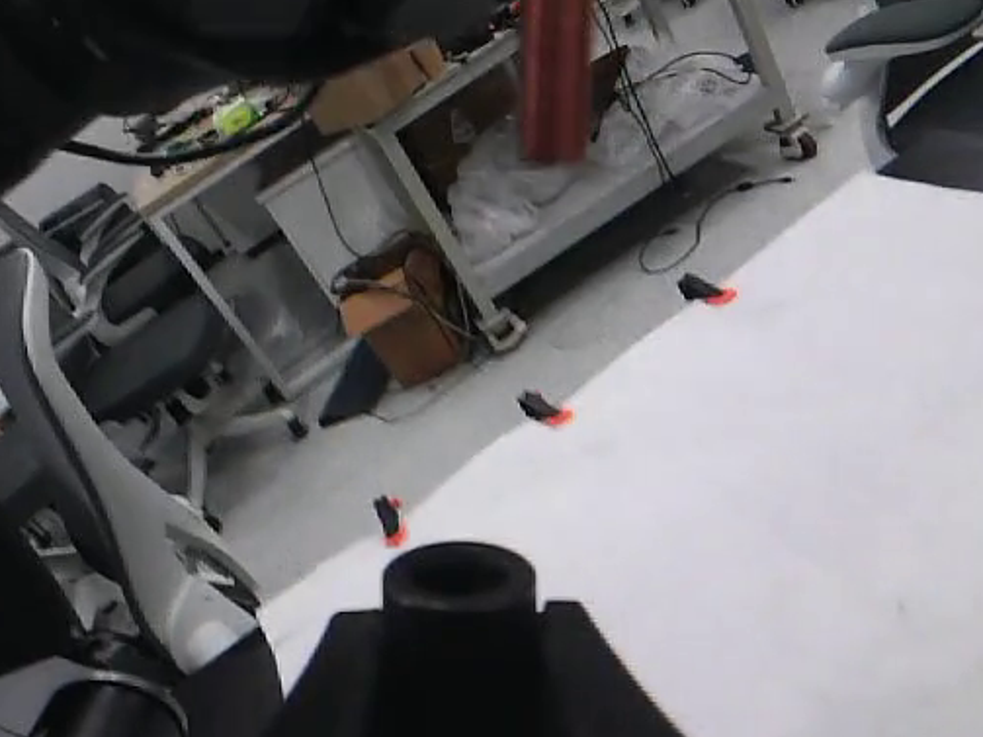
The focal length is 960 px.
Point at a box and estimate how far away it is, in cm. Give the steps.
Pixel: (366, 92)
Endpoints: (311, 118), (444, 60)
Size in pixels = √((444 - 311)² + (118 - 60)²) = 145 px
Real size ≈ 36.2 cm
Depth = focal length · real size / size in pixels = 960 · 36.2 / 145 = 239.7 cm
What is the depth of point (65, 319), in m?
3.033
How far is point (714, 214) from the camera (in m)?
2.689
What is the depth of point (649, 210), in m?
2.931
